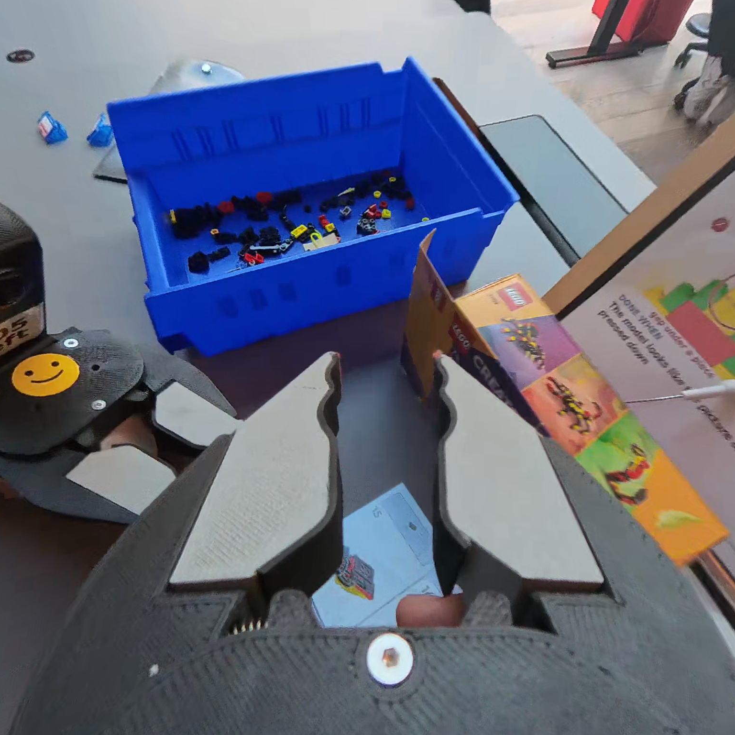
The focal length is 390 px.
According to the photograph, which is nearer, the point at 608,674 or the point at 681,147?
the point at 608,674

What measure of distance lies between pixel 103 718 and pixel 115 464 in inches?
6.22

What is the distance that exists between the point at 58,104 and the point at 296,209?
1.169 ft

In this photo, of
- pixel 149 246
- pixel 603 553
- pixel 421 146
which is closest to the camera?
pixel 603 553

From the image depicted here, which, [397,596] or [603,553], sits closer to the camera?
[603,553]

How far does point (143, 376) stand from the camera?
21.1 cm

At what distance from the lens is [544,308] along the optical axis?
0.21 meters

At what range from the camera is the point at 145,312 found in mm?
376

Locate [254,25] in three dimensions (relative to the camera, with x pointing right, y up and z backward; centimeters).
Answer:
(-17.2, 53.0, -65.3)

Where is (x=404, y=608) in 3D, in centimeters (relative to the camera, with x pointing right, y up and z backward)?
(1.2, -7.8, -11.8)

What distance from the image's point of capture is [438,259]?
34.0cm

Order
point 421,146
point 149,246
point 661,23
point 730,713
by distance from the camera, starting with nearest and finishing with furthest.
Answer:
point 730,713, point 149,246, point 421,146, point 661,23

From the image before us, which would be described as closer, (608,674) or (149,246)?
(608,674)

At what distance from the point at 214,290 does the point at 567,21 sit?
300.5cm

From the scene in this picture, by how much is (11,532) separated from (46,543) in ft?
0.09

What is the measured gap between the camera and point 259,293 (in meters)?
0.29

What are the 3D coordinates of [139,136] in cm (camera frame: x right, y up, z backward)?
(-19.9, 20.2, -37.0)

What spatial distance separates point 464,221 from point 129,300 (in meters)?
0.31

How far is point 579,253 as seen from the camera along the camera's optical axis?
41.5cm

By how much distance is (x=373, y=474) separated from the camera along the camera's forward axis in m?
0.30

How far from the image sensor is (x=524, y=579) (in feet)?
0.19

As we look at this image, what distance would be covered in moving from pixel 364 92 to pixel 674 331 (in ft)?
1.19

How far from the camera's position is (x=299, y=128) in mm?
408
